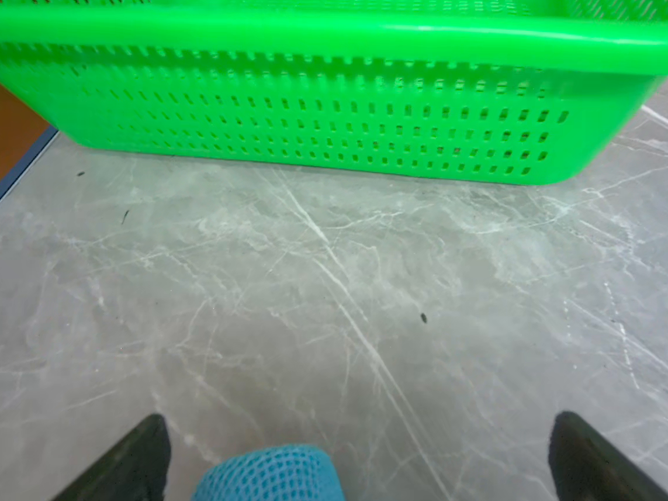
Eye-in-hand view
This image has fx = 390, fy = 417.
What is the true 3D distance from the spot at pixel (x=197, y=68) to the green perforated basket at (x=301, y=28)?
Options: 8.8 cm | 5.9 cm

5.9 cm

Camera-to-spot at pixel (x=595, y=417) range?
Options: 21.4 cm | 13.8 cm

13.8 cm

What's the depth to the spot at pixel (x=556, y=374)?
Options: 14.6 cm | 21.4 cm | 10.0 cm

14.6 cm

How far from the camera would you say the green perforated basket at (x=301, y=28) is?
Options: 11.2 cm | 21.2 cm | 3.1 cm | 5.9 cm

11.2 cm

